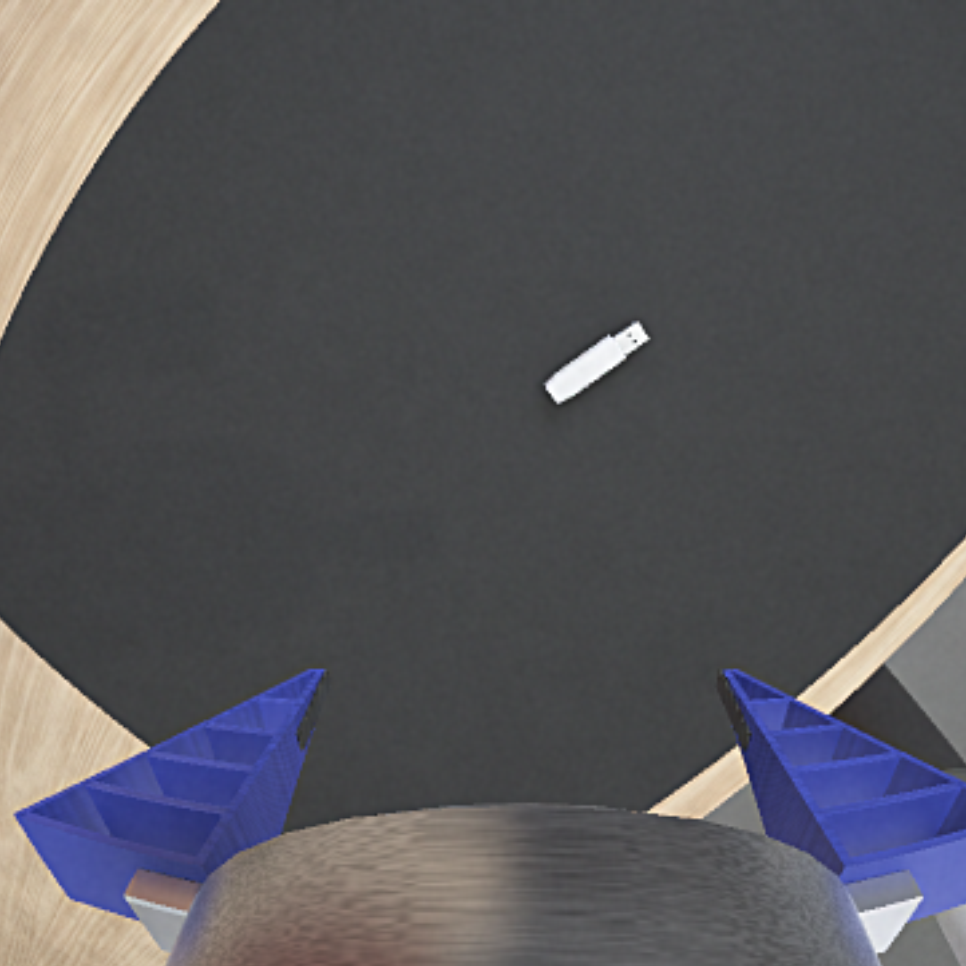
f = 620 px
Break down the path from the hand to the plug located at (595, 362) into its three gripper-frame parts.
A. right by 2.8 cm / down by 4.6 cm / forward by 14.0 cm B. left by 2.8 cm / down by 4.6 cm / forward by 14.0 cm C. right by 2.8 cm / up by 4.6 cm / forward by 14.0 cm D. left by 2.8 cm / up by 4.6 cm / forward by 14.0 cm
=> C
how far up or down should you move the gripper, in its own frame, to line up on the point at (135, 458)?
=> Up by 0.9 cm
How far should the end effector advance along its axis to be level with the point at (747, 70)?
A. 15.3 cm B. 3.4 cm C. 5.7 cm D. 9.3 cm
=> A
Which horizontal and vertical shift centers the end effector on the point at (747, 70)?
A. right by 9.3 cm / up by 17.6 cm B. left by 9.3 cm / down by 17.6 cm C. right by 9.3 cm / down by 17.6 cm D. left by 9.3 cm / up by 17.6 cm
=> A
